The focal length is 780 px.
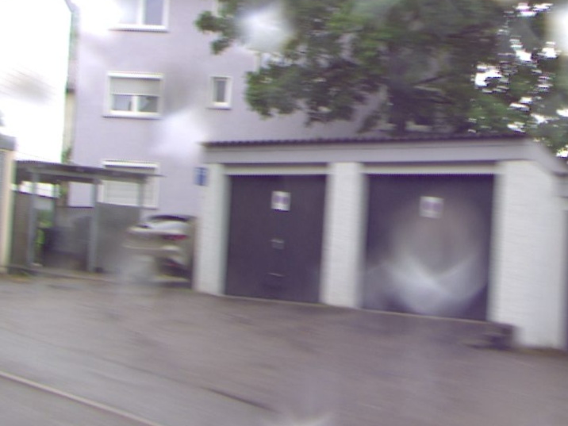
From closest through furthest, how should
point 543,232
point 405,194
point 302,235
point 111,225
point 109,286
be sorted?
point 543,232 → point 405,194 → point 302,235 → point 109,286 → point 111,225

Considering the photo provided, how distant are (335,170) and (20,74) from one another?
25553mm

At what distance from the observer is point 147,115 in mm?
26416

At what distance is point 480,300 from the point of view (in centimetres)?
1123

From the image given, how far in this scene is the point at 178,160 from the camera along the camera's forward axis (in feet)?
85.1

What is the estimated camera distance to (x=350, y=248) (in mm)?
12592

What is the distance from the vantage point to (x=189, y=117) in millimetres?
25965

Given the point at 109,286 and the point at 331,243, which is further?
the point at 109,286

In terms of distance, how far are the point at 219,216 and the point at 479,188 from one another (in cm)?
504

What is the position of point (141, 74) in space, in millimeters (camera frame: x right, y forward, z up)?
(-4439, 26393, 4254)

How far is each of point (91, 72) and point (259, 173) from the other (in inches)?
566

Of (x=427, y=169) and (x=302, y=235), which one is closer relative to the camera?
(x=427, y=169)

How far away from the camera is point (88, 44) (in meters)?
26.8

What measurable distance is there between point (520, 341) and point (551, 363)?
906 mm

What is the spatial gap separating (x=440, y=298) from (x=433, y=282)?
29 cm

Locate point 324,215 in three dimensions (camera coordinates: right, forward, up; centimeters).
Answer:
(72, 1330, -5)

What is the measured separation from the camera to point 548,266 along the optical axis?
11.4m

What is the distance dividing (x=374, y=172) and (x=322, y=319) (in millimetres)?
2685

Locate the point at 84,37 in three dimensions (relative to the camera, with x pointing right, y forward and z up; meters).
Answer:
(-6.30, 26.85, 5.41)

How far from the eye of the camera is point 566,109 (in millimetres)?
22295

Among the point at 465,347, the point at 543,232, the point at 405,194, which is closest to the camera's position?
the point at 465,347

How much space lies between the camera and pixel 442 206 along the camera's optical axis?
11.9 m

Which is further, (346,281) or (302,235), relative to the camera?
(302,235)
